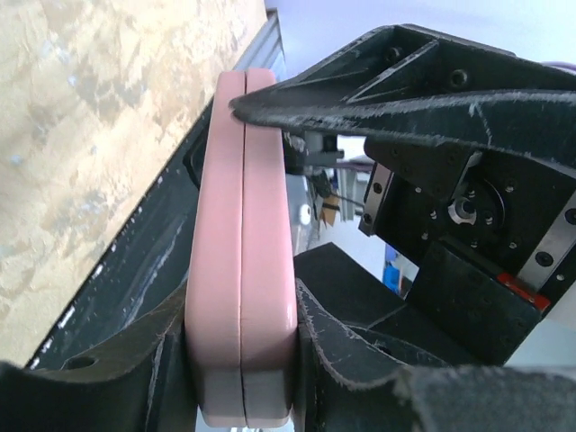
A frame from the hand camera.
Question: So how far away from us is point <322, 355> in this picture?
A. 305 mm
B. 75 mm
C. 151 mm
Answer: B. 75 mm

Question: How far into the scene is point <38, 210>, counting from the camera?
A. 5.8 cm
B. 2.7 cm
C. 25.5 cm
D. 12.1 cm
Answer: C. 25.5 cm

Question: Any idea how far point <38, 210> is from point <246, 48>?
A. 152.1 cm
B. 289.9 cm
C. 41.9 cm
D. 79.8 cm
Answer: C. 41.9 cm

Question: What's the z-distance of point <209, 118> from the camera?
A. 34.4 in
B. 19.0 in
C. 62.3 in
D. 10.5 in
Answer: B. 19.0 in

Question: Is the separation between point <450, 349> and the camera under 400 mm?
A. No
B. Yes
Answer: B. Yes

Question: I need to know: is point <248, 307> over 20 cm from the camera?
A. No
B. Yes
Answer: A. No

